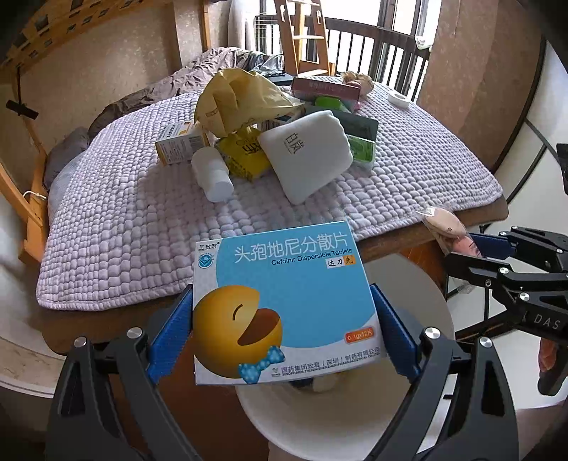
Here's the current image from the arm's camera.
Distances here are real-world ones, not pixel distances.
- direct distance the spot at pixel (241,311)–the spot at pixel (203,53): 254.7 centimeters
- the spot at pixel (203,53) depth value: 159.2 centimeters
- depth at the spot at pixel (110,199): 19.6 centimeters
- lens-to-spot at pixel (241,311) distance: 9.4 centimeters
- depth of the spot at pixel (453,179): 22.6 centimeters
